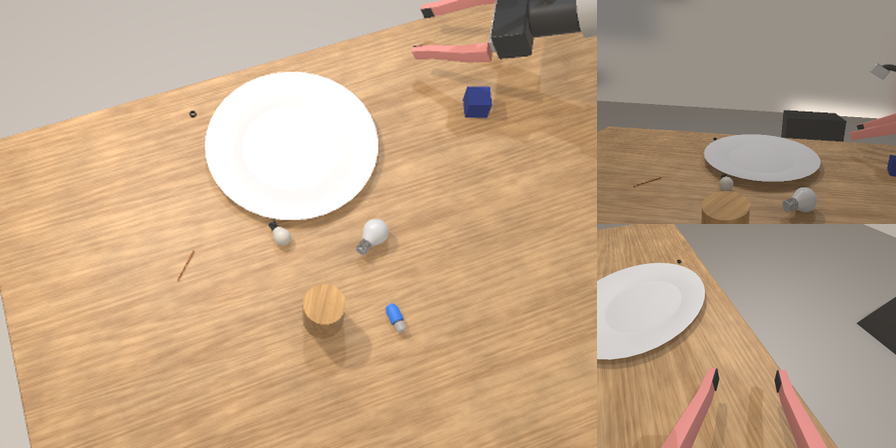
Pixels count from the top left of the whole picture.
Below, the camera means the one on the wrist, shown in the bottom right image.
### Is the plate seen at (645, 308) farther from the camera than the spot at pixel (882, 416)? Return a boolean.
False

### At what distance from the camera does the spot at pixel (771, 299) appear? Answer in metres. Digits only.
1.510

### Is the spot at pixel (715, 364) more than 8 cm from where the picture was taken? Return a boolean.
True

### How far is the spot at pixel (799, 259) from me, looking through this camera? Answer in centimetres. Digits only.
198.8

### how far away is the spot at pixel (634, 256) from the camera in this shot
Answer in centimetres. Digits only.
34.0

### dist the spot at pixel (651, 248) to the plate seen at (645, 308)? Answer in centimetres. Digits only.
26.1

